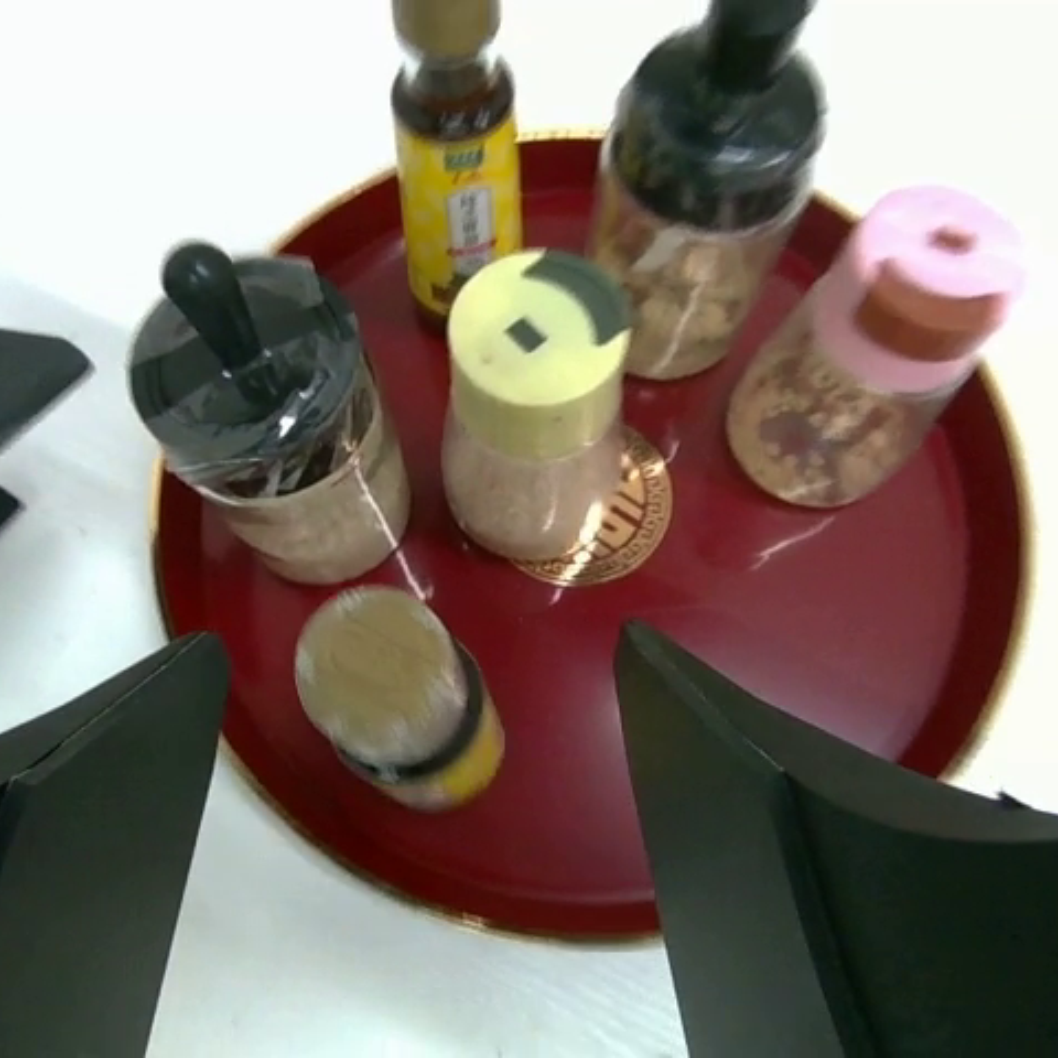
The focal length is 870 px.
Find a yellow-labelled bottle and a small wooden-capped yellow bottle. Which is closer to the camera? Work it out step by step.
Yellow-labelled bottle: at (459, 133), depth ≈ 25.0 cm
Small wooden-capped yellow bottle: at (395, 695), depth ≈ 14.8 cm
Comparison: 14.8 < 25.0
Closer to the camera: small wooden-capped yellow bottle
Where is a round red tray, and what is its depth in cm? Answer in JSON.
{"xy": [884, 640], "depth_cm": 29.5}
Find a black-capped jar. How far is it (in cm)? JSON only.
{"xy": [708, 188], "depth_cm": 24.2}
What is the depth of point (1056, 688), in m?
0.29
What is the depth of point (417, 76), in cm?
24.2
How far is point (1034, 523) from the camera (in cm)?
31.0
